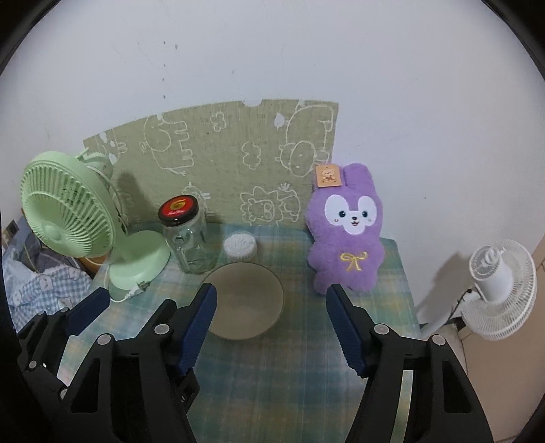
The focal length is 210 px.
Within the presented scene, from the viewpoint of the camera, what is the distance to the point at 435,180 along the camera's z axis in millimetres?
334

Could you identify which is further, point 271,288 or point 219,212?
point 219,212

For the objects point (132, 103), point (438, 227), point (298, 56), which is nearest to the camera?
point (298, 56)

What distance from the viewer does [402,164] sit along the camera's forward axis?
1.085ft

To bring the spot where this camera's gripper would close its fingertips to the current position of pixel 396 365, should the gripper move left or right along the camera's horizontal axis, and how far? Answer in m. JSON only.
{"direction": "right", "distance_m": 0.042}

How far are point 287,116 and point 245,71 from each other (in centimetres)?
10.5

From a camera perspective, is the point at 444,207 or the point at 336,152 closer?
the point at 336,152

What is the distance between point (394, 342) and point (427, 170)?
413 millimetres

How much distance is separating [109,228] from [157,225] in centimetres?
25.4

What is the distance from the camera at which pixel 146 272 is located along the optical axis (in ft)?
1.235

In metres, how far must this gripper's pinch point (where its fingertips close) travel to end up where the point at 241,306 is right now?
0.195

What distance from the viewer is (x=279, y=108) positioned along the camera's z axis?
299 millimetres

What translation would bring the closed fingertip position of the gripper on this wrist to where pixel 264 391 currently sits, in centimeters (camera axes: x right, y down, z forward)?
(-1.0, 18.6, 10.6)

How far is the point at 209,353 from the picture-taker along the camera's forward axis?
27.9 centimetres

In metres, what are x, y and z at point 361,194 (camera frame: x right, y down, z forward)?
(0.149, -0.065, 0.322)

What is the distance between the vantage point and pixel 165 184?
42.2 cm

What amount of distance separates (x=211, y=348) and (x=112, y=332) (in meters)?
0.212

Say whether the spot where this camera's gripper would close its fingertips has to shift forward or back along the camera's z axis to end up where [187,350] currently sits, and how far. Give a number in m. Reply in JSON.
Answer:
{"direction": "back", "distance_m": 0.061}

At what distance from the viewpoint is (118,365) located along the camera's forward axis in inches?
2.16

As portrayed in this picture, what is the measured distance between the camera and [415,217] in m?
0.405

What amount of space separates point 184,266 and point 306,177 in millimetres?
287

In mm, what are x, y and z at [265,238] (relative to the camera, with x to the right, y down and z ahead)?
(-12, 10, 452)

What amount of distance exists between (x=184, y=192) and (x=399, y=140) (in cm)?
45.3

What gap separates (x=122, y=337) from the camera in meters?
0.282

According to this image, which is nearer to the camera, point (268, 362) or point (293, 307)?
point (268, 362)

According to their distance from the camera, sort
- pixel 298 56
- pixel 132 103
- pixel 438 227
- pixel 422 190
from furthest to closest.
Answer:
pixel 438 227, pixel 422 190, pixel 132 103, pixel 298 56

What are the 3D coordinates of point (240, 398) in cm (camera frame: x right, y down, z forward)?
(-4.2, 23.2, 22.6)
